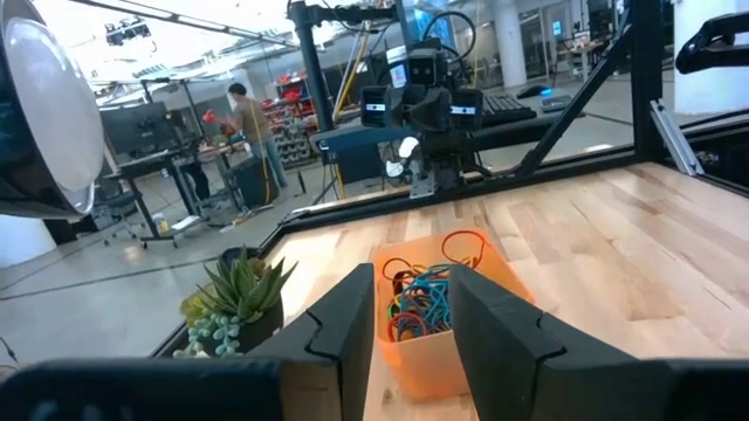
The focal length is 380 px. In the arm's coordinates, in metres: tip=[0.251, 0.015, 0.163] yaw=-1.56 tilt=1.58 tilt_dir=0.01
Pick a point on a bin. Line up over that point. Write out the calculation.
Bin: at (412, 354)
Where the gripper would land: below the image
Gap right in the image ~ -0.015 m
Gap up in the image ~ 0.103 m
Image right, in the arm's axes = (cos(yaw), sin(yaw)) = (cos(-1.56), sin(-1.56)) = (0.011, -1.000)
Image up, in the arm's axes = (-sin(yaw), cos(yaw)) = (1.000, 0.011)
Move = gap right * image right + gap up * image up = -0.015 * (0.011, -1.000) + 0.103 * (1.000, 0.011) = (0.103, 0.016) m
New position = tip + move = (0.251, 0.015) + (0.103, 0.016) = (0.354, 0.031) m
Length of the move = sqrt(0.103**2 + 0.016**2) = 0.104 m
Lined up already (within 0.02 m)? 0.104 >= 0.02, so no
